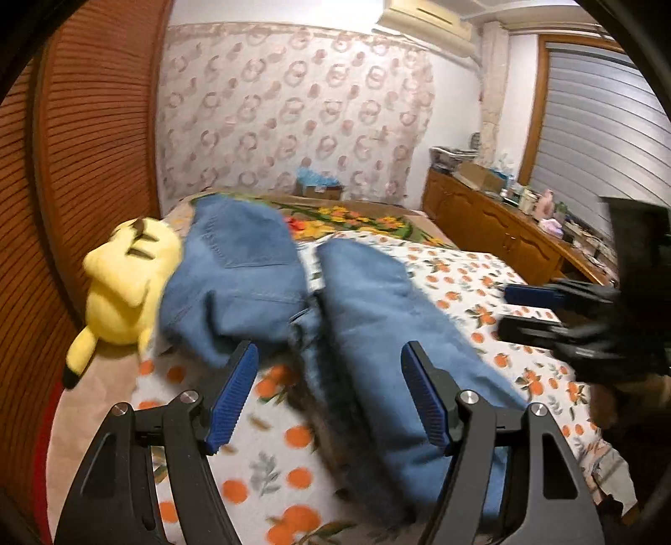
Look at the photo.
<question>which of the point at (448, 110) and the point at (187, 256) does the camera see from farther away
Use a full sentence.</question>
<answer>Of the pair the point at (448, 110) and the point at (187, 256), the one farther out is the point at (448, 110).</answer>
<question>Checking: how far is the point at (240, 262) from my camera right now? No need to be exact. Use a full sentence.</question>
<answer>Measured from the camera, the point at (240, 262) is 29 cm away.</answer>
<question>Need the farther of the point at (486, 146) and the point at (255, 488) from the camera. Use a full sentence.</question>
<answer>Of the point at (486, 146) and the point at (255, 488), the more remote from the camera is the point at (486, 146).</answer>
<question>Straight-line distance, the point at (187, 256) to the point at (240, 262)? No need to be exact. Use a full sentence.</question>
<answer>Going straight from the point at (187, 256) to the point at (240, 262) covers 7 cm.</answer>
<question>Which is the more faraway one, the point at (199, 437) or the point at (280, 183)? Use a full sentence.</question>
<answer>Of the pair the point at (199, 437) and the point at (280, 183), the one farther out is the point at (280, 183).</answer>
